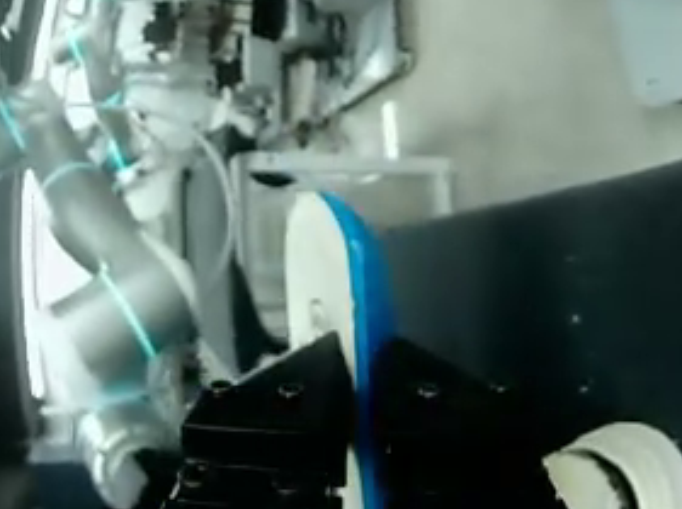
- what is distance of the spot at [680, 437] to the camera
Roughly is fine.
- About 0.20m from the camera.
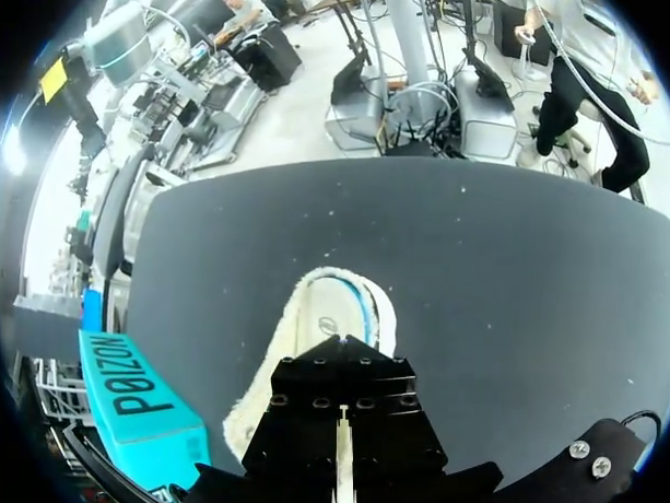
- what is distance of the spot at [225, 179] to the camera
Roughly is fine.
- About 0.32m from the camera.
